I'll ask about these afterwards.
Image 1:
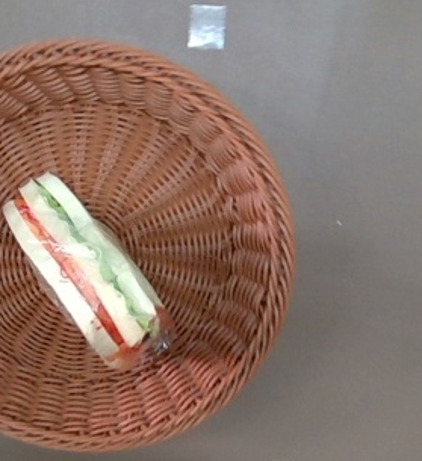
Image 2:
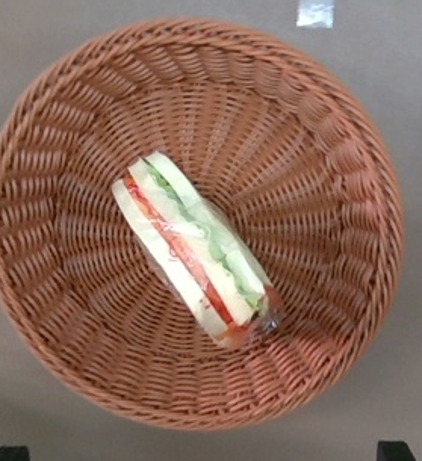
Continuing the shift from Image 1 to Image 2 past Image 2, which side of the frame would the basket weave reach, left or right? right
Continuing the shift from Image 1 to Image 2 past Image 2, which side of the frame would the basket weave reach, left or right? right
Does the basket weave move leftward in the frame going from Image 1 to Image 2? no
